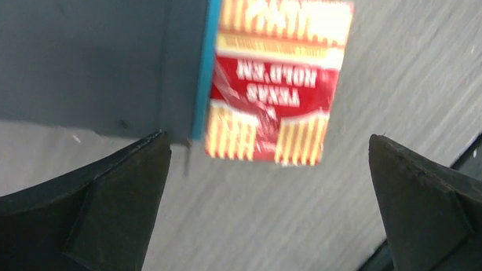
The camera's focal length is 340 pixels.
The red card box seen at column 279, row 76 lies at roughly 173 mm from the camera.
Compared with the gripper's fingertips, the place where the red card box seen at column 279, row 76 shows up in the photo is higher.
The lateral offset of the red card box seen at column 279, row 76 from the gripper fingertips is 5 mm to the right.
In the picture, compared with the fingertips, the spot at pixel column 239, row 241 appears lower.
